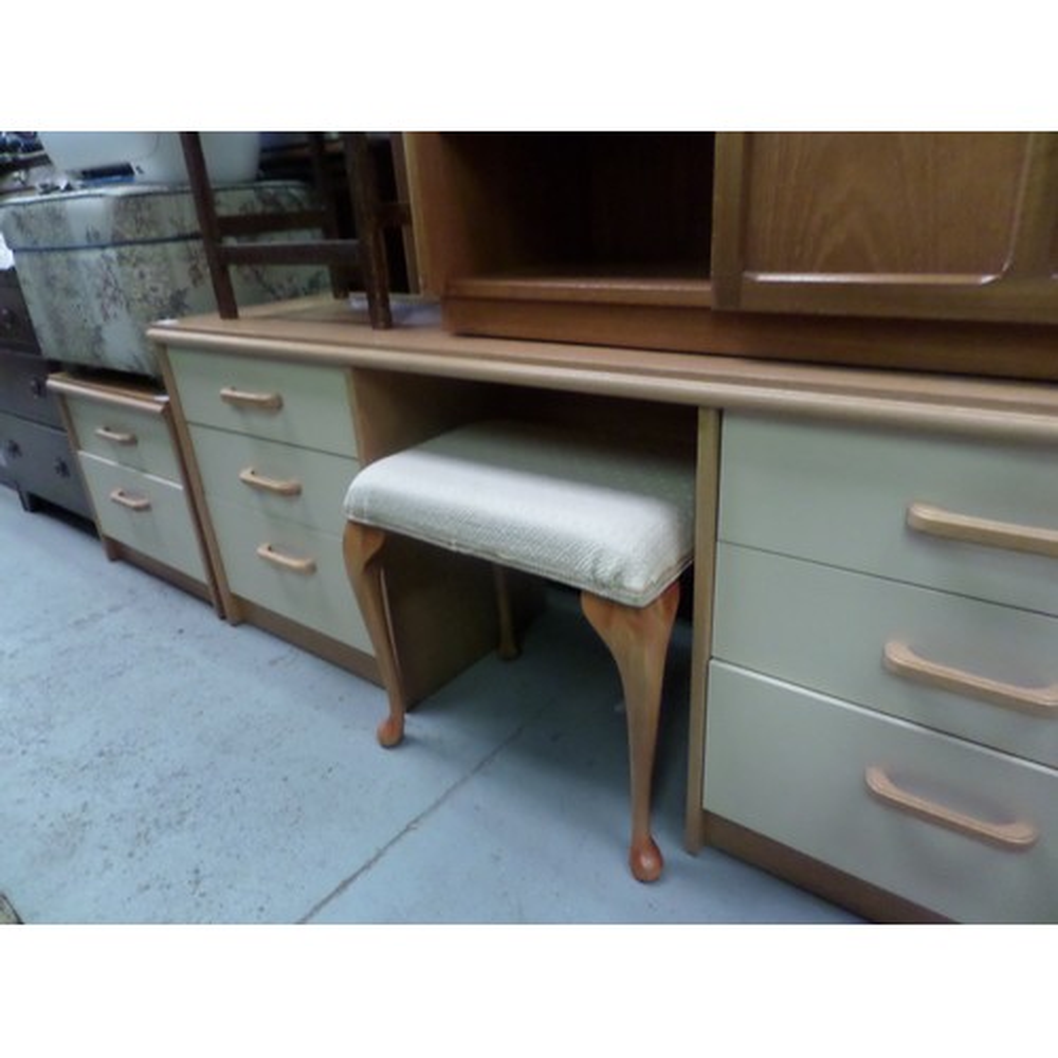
Input: At what distance from the camera does the beech wood trim at (701, 616) appear?
Output: approx. 1.20 m
Input: will need to grip the beech wood trim at (701, 616), how wide is it
Output: approx. 0.02 m
Input: How long is the beech wood trim at (701, 616) from one end to the other?
Output: approx. 0.53 m
Input: distance from the stool wooden frame at (614, 631) to the beige fabric seat cover at (540, 506)?
Output: approx. 0.19 m
Input: Along the viewing direction, how far away is the stool wooden frame?
Output: approx. 1.19 m
